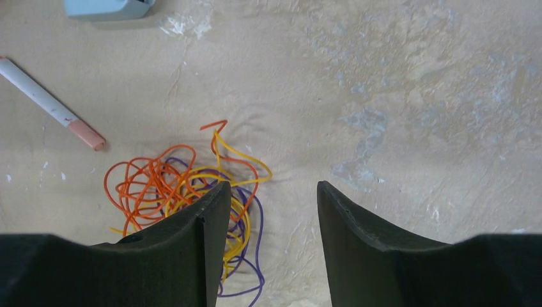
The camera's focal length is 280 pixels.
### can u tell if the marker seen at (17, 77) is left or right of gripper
left

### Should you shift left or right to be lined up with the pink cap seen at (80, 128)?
left

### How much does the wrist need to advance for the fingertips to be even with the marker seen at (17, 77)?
12.3 cm

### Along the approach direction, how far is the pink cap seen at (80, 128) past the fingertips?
8.7 cm

